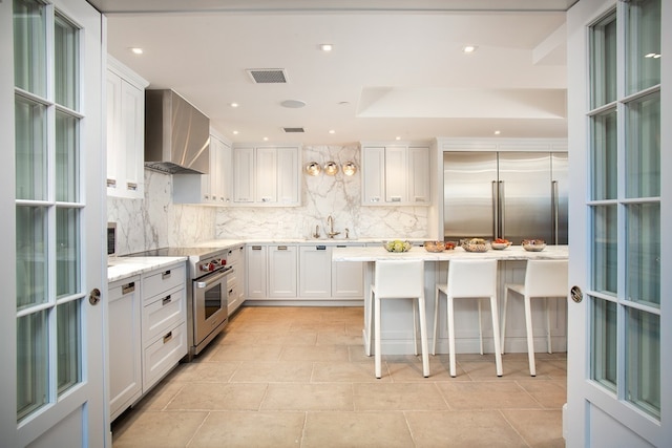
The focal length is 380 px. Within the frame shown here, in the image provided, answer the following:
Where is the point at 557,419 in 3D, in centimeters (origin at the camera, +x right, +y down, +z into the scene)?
(133, 118, 230)

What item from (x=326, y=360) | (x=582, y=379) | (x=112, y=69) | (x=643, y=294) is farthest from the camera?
(x=326, y=360)

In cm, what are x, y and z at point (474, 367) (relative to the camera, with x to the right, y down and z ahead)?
(112, 117, 310)

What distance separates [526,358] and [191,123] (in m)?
3.76

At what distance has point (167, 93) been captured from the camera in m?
3.32

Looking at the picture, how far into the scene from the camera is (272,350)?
11.6 ft

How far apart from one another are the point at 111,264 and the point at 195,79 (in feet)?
5.16

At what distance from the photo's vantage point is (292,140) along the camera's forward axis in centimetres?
541

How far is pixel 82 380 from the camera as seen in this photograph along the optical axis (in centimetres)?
150

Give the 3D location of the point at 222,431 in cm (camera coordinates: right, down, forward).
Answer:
(-65, 119, 218)

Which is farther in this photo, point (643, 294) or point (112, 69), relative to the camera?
point (112, 69)

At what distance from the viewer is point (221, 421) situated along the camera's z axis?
2.29 metres

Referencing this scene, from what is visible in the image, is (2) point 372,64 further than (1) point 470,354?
No

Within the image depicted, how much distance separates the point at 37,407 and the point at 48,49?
1.22 metres

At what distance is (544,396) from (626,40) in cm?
226

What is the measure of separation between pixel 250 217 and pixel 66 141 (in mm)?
4512

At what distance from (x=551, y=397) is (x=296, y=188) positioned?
4.00 meters

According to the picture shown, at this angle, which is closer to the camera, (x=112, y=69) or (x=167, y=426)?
(x=167, y=426)

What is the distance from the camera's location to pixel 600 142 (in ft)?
4.70

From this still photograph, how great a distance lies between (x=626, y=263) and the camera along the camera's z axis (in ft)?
4.28

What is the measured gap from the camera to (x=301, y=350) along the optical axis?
3520 mm

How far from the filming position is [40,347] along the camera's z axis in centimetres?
131

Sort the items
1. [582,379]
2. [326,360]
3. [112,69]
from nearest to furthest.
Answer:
[582,379] < [112,69] < [326,360]
